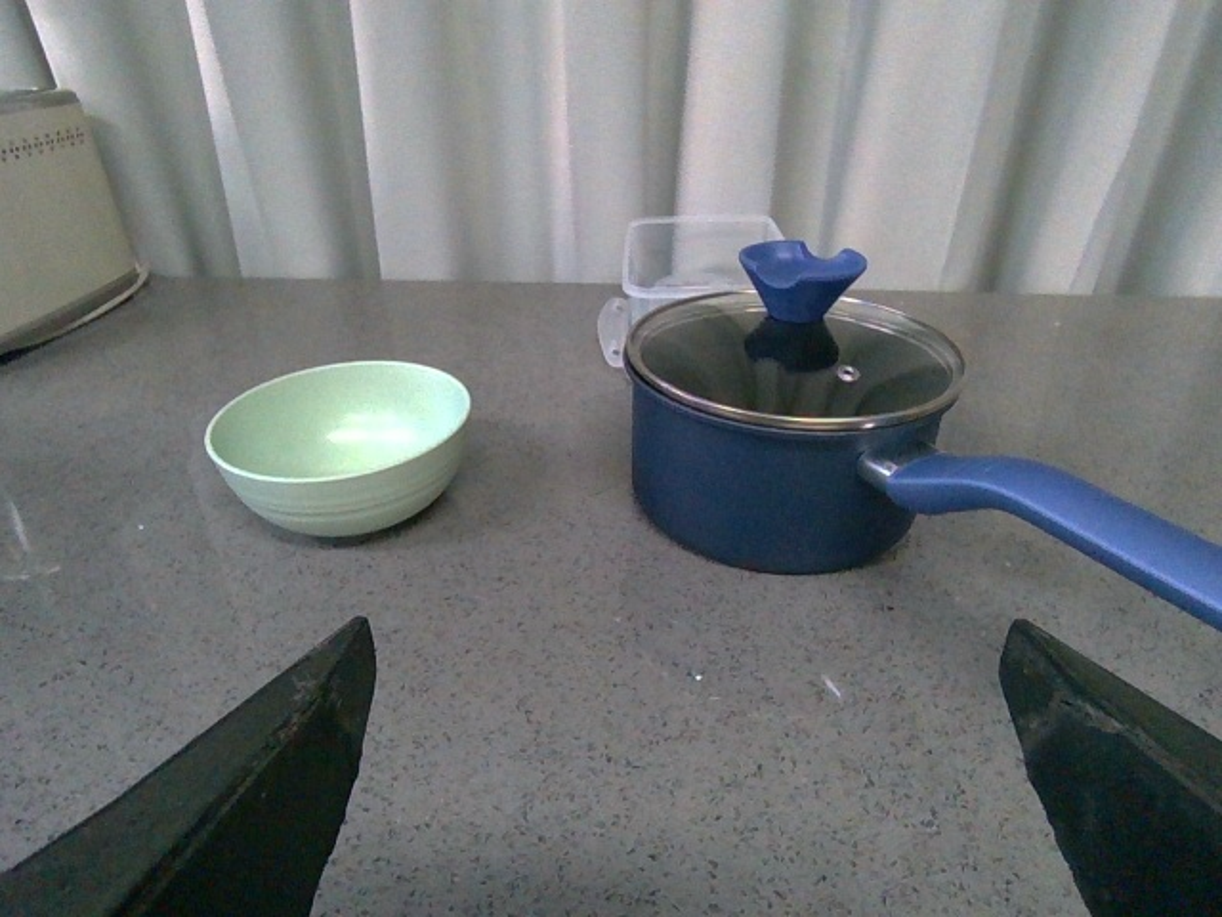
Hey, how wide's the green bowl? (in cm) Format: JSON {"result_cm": 12.3}
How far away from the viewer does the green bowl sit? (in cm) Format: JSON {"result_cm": 45.1}
